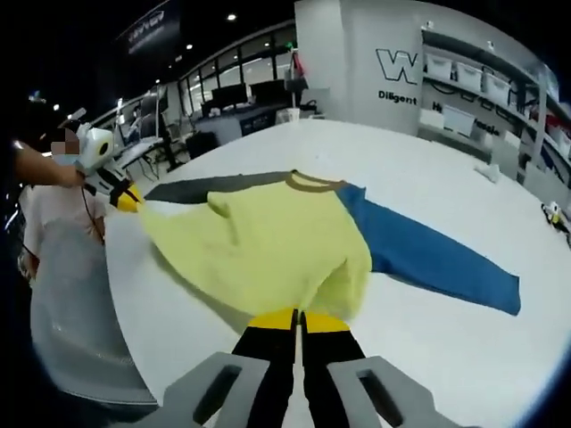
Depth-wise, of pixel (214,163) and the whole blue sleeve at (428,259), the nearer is the whole blue sleeve at (428,259).
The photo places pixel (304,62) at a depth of 1.90m.
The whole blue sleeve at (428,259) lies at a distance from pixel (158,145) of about 0.91m.
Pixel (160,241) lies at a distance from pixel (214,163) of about 0.41m.
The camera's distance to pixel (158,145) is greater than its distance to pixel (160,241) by 0.33m.
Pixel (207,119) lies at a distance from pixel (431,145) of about 2.63m.
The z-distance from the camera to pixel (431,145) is 0.65m.
